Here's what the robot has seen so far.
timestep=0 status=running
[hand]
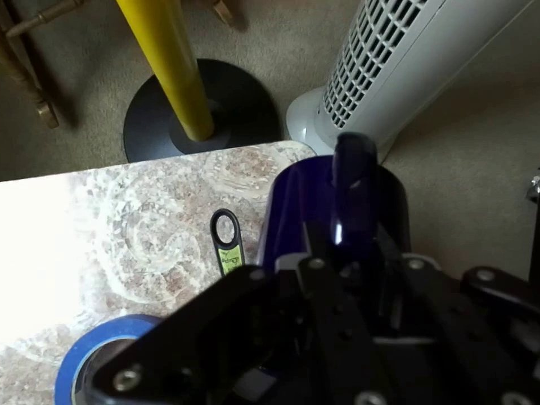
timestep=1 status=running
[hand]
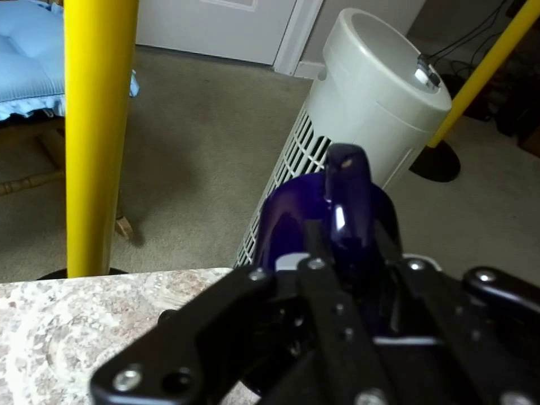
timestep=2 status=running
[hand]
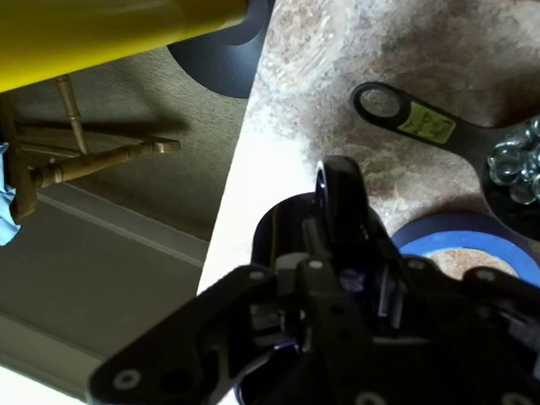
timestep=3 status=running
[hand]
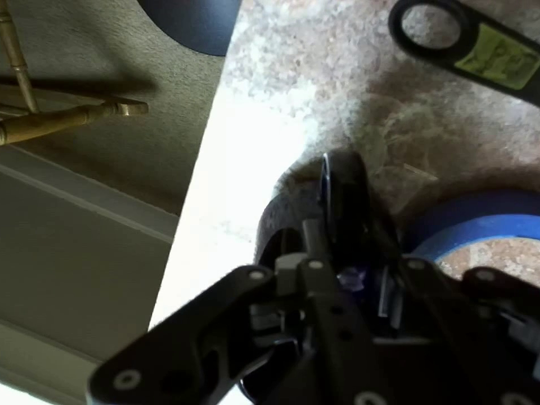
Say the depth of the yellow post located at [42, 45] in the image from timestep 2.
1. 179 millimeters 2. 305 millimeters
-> 2. 305 millimeters
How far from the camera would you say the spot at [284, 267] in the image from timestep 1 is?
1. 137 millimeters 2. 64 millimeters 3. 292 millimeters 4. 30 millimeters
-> 1. 137 millimeters
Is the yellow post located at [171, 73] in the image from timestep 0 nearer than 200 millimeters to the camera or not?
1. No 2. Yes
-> 1. No
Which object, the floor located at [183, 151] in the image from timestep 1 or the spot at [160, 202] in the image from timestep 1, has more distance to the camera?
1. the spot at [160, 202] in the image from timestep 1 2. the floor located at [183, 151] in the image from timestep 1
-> 2. the floor located at [183, 151] in the image from timestep 1
